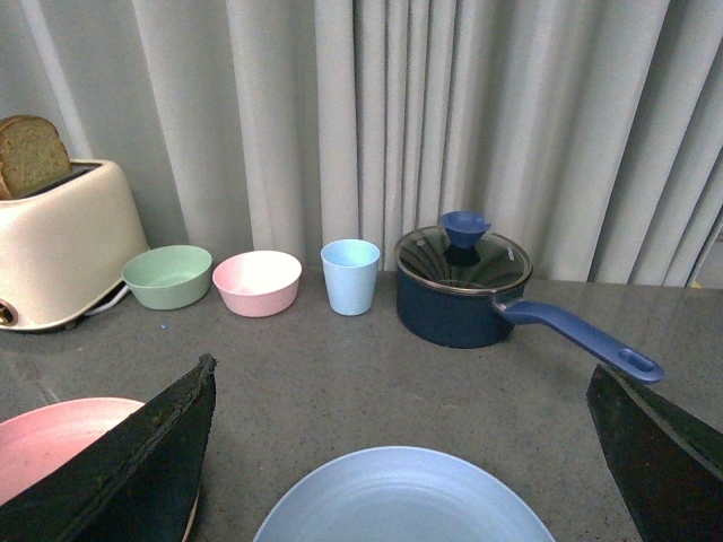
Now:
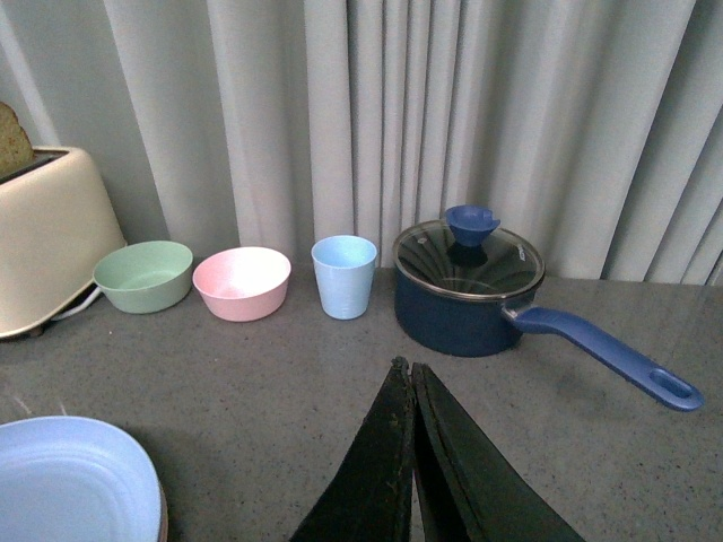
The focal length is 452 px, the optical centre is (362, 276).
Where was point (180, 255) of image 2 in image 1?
[200, 258]
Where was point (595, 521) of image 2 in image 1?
[573, 484]
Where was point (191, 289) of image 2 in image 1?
[210, 289]
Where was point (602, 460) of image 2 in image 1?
[582, 435]
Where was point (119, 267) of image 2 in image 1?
[145, 267]
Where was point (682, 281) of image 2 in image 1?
[663, 283]
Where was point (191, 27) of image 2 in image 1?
[214, 52]
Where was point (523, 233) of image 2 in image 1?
[515, 238]
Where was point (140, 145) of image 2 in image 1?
[164, 157]
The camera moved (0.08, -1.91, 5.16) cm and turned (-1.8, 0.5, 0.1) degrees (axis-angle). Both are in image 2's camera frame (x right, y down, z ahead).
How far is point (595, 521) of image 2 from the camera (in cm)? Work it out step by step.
Match in image 1: (573, 484)
Lens distortion: small
Without the rotation = (573, 484) rotated by (1.8, -0.5, -0.1) degrees = (566, 466)
Shift in y = 466 - 521 = -55 px
Pixels from centre = 466 - 276 = 190 px
Depth = (focal length · move down - pixels from centre · move ahead) / shift = (452 · (-1.91) - 190 · 5.16) / (-55) = (-863.32 - 980.4) / (-55) = -1843.72 / (-55) = 33.5 cm
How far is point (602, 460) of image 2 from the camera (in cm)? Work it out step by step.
Match in image 1: (582, 435)
Lens distortion: small
Without the rotation = (582, 435) rotated by (1.8, -0.5, -0.1) degrees = (575, 418)
Shift in y = 418 - 460 = -42 px
Pixels from centre = 418 - 276 = 142 px
Depth = (focal length · move down - pixels from centre · move ahead) / shift = (452 · (-1.91) - 142 · 5.16) / (-42) = (-863.32 - 732.72) / (-42) = -1596.04 / (-42) = 38.0 cm
